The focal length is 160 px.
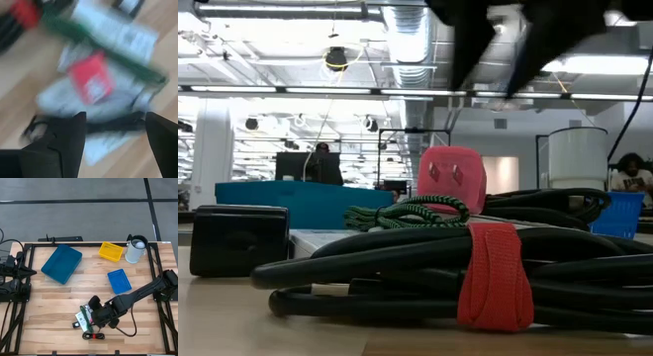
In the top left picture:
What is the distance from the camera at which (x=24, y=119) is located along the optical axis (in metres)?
0.200

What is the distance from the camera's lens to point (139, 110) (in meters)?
0.196

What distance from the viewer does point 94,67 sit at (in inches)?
5.70

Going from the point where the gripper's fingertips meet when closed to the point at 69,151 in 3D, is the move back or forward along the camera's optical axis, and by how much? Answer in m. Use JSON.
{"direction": "back", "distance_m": 0.039}

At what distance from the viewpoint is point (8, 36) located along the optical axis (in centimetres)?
16.5

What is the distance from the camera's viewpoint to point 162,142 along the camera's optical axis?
80 millimetres

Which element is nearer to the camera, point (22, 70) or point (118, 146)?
point (22, 70)

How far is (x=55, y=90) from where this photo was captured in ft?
0.586

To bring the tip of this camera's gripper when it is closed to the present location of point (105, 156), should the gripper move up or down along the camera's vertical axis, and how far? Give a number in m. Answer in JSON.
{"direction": "down", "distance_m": 0.081}

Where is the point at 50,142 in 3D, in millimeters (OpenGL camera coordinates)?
(-15, -21, -65)

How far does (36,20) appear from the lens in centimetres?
17.0

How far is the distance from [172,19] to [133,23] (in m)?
0.081

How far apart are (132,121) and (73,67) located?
0.325 feet

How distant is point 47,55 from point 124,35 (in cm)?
9.8

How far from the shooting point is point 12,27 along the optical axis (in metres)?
0.164

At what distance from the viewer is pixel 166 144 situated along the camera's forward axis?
7.6 centimetres

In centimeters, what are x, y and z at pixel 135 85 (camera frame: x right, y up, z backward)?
(6.3, 0.5, -21.4)

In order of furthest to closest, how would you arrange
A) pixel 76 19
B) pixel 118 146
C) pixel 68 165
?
pixel 118 146, pixel 76 19, pixel 68 165

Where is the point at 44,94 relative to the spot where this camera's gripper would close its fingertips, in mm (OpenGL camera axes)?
(-67, 13, -70)

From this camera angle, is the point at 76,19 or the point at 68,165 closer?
the point at 68,165

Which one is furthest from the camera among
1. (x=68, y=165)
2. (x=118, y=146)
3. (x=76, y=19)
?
(x=118, y=146)

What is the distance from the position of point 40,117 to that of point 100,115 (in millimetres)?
67

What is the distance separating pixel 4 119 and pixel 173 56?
25.2cm

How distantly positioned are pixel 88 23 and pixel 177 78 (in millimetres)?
168

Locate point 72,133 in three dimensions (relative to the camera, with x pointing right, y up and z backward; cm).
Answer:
(-0.7, -2.0, -7.4)

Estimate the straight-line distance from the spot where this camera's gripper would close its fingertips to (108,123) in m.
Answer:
0.079

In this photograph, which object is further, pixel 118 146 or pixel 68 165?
pixel 118 146
